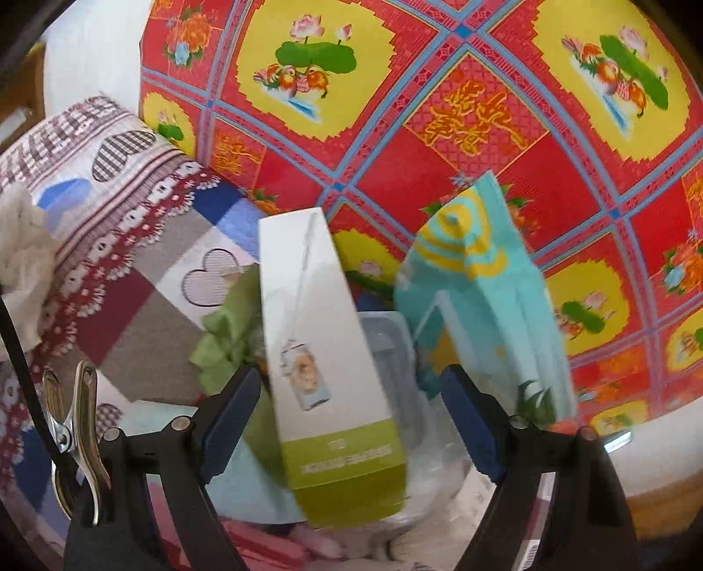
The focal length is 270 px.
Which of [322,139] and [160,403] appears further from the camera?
[322,139]

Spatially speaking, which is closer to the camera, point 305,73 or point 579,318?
point 305,73

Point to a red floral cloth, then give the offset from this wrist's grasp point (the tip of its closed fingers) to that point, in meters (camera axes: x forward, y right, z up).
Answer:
[440,132], offset (0.008, 0.052, 0.136)

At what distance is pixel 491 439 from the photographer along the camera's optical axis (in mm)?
65

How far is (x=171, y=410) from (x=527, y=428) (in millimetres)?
192

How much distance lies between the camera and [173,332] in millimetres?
166

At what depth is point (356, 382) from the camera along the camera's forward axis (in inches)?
4.82

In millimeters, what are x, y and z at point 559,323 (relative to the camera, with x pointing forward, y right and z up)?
(196, 190, -25)

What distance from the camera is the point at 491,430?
2.67 inches

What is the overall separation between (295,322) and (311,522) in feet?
0.355

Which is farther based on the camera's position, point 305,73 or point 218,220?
point 218,220

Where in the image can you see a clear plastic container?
(391, 338)

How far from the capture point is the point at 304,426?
10.9 centimetres

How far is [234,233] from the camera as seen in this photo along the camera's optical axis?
0.221 metres

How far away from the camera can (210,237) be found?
0.209 metres

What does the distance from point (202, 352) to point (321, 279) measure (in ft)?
0.320

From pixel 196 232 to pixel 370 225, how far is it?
15.1cm

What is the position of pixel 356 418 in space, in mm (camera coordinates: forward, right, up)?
(112, 2, -55)

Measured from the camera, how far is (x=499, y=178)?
0.466 ft
